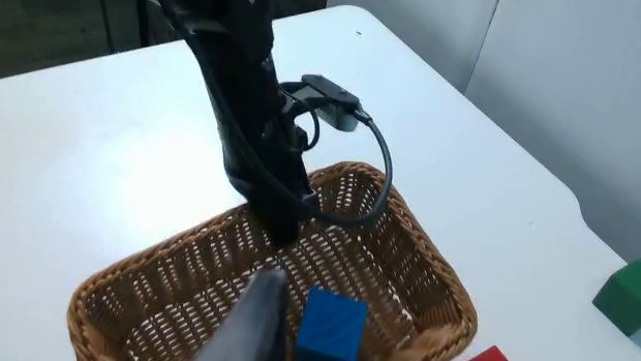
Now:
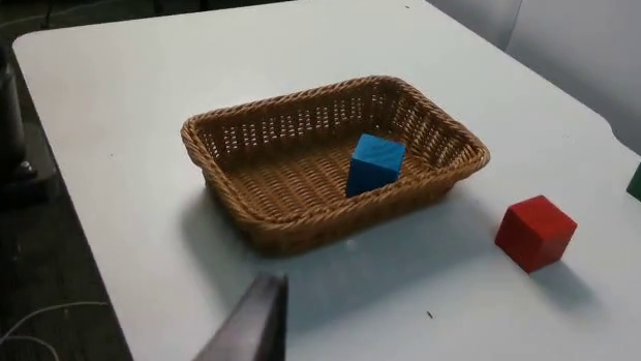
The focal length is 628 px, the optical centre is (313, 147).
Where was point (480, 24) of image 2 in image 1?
[442, 53]
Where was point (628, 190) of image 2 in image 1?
[594, 302]
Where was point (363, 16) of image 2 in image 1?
[310, 50]
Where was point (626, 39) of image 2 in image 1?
[601, 104]
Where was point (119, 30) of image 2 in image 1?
[18, 88]
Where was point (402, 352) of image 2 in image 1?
out of view
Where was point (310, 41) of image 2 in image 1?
hidden
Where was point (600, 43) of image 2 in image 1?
[572, 102]
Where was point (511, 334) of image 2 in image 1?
out of view
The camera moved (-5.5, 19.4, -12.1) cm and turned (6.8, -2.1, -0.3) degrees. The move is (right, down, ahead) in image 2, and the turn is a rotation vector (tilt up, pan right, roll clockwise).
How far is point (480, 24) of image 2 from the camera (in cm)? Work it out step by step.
Same point in image 1: (442, 53)
Lens distortion: small
Without the rotation = (442, 53) rotated by (-6.8, 2.1, 0.3) degrees = (465, 129)
Parallax in y = 129 − 24 = 105 px
Pixels from centre = 129 − 147 = -18 px
Depth = (focal length × move down − pixels from centre × move ahead) ÷ parallax = (628 × 19.4 − (-18) × (-12.1)) ÷ 105 = (12183.2 − 217.8) ÷ 105 = 11965.4 ÷ 105 = 114.0 cm
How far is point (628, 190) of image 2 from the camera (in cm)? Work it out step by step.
Same point in image 1: (594, 302)
Lens distortion: small
Without the rotation = (594, 302) rotated by (-6.8, 2.1, 0.3) degrees = (632, 389)
Parallax in y = 389 − 190 = 199 px
Pixels from centre = 389 − 147 = 242 px
Depth = (focal length × move down − pixels from centre × move ahead) ÷ parallax = (628 × 19.4 − 242 × (-12.1)) ÷ 199 = (12183.2 − (-2928.2)) ÷ 199 = 15111.4 ÷ 199 = 75.9 cm
